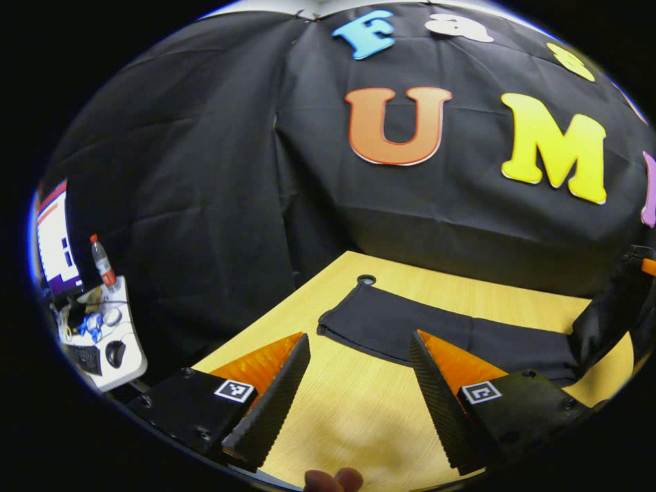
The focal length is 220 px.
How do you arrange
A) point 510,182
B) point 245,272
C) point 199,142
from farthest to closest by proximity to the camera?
point 245,272 → point 199,142 → point 510,182

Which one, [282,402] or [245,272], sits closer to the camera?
[282,402]

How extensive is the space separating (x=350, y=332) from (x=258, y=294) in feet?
1.735

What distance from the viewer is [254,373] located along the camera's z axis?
89 mm

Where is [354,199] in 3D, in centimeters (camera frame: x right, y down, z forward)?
(7.4, -15.2, 60.7)

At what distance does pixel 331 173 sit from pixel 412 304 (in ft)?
1.522

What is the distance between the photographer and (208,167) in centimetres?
54.5

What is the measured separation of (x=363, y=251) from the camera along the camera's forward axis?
0.694 m

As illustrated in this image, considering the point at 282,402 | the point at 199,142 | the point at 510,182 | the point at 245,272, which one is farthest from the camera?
the point at 245,272

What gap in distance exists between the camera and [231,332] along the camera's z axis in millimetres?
781

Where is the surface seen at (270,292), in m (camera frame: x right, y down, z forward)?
(-0.238, 0.211, 0.848)

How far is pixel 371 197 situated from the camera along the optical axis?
0.578 metres

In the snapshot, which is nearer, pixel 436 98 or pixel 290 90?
pixel 436 98

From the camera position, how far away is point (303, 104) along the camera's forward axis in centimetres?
54.8

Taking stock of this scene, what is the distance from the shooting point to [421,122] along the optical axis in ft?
1.353

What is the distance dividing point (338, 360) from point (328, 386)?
64 millimetres

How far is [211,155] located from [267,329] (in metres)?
0.558

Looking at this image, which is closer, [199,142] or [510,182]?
[510,182]

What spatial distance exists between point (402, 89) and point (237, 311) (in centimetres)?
98.2

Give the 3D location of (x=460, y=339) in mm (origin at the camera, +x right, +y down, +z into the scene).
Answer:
(255, 216, 338)

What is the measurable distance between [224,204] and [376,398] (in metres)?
0.684

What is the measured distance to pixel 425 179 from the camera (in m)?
0.475

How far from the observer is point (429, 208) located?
19.74 inches
